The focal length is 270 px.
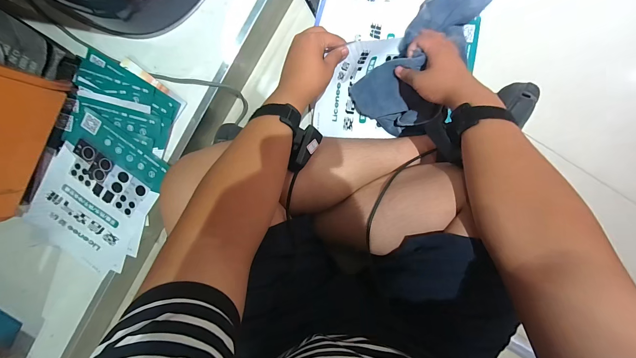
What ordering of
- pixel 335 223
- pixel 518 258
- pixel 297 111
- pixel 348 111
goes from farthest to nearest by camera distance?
pixel 348 111, pixel 335 223, pixel 297 111, pixel 518 258

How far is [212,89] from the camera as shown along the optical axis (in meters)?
0.491

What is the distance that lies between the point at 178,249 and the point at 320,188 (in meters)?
0.219

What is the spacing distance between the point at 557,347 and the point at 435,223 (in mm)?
181

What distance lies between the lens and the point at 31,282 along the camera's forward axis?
534mm

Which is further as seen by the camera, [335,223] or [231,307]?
[335,223]

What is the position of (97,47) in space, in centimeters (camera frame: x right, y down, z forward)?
(-40.0, -23.9, 49.0)

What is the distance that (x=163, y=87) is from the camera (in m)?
0.492

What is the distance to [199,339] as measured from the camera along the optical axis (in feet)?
0.698

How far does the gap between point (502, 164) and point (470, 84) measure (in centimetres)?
12.6

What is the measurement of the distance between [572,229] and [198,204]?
0.386 m

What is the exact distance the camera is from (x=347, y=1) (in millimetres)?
529

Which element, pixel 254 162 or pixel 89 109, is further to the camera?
pixel 89 109

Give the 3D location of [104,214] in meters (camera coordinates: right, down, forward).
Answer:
(-0.413, 0.069, 0.522)

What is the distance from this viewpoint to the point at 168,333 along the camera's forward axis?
0.673ft

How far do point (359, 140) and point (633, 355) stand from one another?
0.378m

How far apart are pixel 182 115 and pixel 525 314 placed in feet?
1.868

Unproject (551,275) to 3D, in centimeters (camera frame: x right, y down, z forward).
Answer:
(22.2, 9.2, 25.7)

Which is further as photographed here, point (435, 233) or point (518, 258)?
point (435, 233)

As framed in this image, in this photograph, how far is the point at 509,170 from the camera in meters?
0.312

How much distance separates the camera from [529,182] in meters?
0.298

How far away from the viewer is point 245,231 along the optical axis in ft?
1.011

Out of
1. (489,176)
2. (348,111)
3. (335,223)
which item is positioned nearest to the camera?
(489,176)
